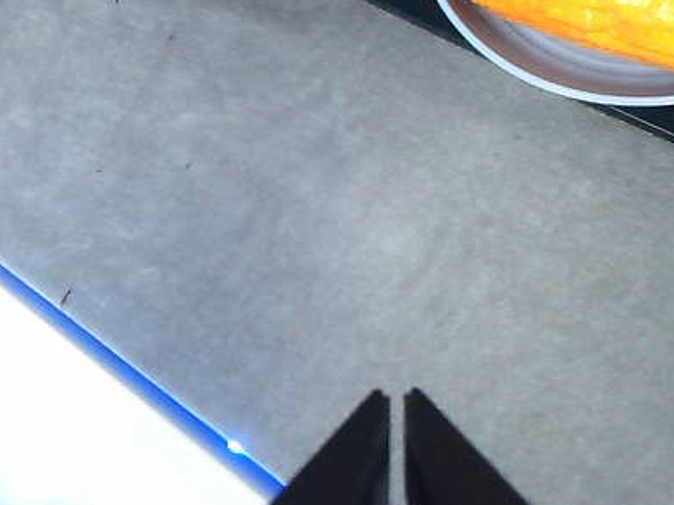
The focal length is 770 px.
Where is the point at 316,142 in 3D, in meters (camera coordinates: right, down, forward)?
(-0.009, -0.051, 0.356)

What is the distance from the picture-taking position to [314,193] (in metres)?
0.352

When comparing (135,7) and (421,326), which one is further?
(135,7)

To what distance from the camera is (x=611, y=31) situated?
0.269m

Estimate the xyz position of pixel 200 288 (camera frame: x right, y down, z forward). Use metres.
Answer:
(-0.063, 0.017, 0.370)

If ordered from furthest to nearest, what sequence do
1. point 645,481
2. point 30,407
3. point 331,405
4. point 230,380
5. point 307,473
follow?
1. point 30,407
2. point 230,380
3. point 331,405
4. point 645,481
5. point 307,473

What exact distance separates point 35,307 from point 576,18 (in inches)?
11.70

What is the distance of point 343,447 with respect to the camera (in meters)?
0.100

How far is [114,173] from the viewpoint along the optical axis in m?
0.403

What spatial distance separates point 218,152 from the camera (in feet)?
1.240

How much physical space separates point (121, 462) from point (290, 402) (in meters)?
0.091

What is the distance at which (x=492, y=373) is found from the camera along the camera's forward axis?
1.002 ft

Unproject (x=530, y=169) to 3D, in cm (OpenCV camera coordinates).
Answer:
(7.9, -3.4, 31.1)

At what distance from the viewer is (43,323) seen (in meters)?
0.405

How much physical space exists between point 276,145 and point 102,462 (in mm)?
169

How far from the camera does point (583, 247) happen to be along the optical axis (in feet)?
0.977

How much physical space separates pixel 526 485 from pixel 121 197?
0.238 m

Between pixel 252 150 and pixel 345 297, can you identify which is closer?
pixel 345 297

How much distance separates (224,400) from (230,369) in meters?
0.014

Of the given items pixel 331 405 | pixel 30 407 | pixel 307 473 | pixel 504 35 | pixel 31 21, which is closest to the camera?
pixel 307 473

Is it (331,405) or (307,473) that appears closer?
(307,473)

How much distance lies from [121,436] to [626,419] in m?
0.227

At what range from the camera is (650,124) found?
28.8 cm
